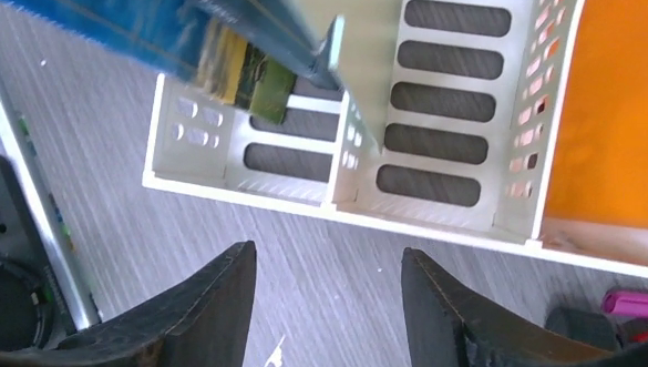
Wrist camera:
- How far away does the point at (305, 70) sit from the point where this was shot? Answer in a sentence.
- Looking through the camera, the point at (305, 70) is about 24.1 cm away.
- Tell me the distance between the camera and the point at (94, 53). Answer in a sentence.
- The depth at the point at (94, 53) is 31.2 cm.
- In this picture, how far from the camera is the point at (135, 164)? Answer in a sentence.
- The depth at the point at (135, 164) is 30.6 cm.
- how far is the point at (305, 70) from the point at (94, 53) in real life
Answer in a sentence.
- Between the point at (94, 53) and the point at (305, 70), the distance is 15.8 cm.
- If I'm looking through this camera, how far away is the point at (616, 247)? Answer in a sentence.
- The distance between the lens and the point at (616, 247) is 25.4 cm.
- Has the point at (644, 55) got more than 10 cm of space between it and the camera?
- Yes
- Tell me how far into the scene the point at (433, 144) sits, measured from the camera. Answer in a sentence.
- The point at (433, 144) appears at a camera distance of 27.3 cm.
- please estimate depth for the point at (542, 2)
Answer in a sentence.
- The point at (542, 2) lies at roughly 25.0 cm from the camera.
